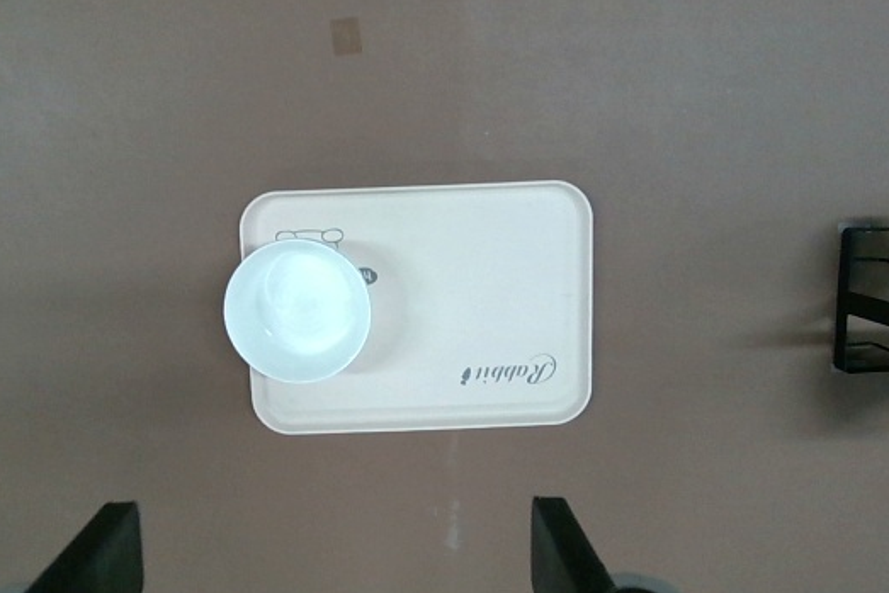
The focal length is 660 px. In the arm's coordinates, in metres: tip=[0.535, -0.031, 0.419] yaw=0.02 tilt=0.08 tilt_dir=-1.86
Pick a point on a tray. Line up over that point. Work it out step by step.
Tray: at (475, 271)
Going straight down, the gripper lands at: (380, 255)
Gap right in the image ~ 0.083 m
Gap up in the image ~ -0.016 m
Image right, in the arm's axes = (cos(yaw), sin(yaw)) = (cos(0.02), sin(0.02)) = (1.000, 0.020)
Image up, in the arm's axes = (-sin(yaw), cos(yaw)) = (-0.020, 1.000)
Move = gap right * image right + gap up * image up = 0.083 * (1.000, 0.020) + (-0.016) * (-0.020, 1.000) = (0.083, -0.014) m
Goal = tip + move = (0.535, -0.031) + (0.083, -0.014) = (0.618, -0.045) m
Length of the move = sqrt(0.083**2 + (-0.014)**2) = 0.084 m
Lined up before the move (within 0.02 m)? 0.084 >= 0.02, so no
